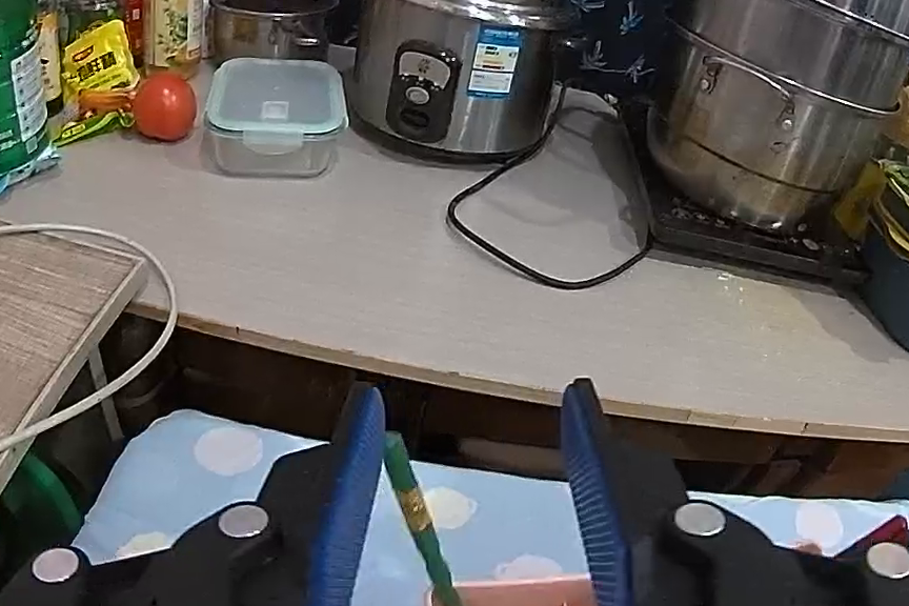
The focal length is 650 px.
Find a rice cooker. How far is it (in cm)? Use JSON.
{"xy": [462, 51], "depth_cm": 64.4}
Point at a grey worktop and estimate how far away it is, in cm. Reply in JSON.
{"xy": [362, 270], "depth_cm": 54.9}
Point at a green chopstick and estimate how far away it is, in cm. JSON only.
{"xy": [442, 581], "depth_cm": 21.2}
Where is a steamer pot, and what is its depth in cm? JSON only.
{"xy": [789, 71], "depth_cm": 54.6}
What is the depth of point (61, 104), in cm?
66.8
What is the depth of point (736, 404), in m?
0.488
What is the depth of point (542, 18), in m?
0.661
